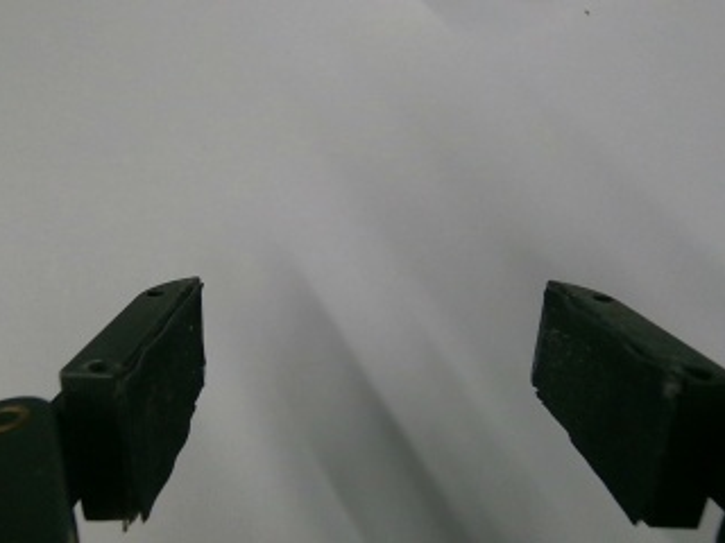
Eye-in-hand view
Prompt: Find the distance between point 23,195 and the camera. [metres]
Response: 0.169 metres.

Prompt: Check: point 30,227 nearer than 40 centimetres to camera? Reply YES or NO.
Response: YES.

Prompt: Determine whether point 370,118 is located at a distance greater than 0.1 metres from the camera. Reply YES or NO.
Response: YES.

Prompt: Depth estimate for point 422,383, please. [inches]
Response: 5.3 inches.

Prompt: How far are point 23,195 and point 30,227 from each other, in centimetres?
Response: 1.5 centimetres.

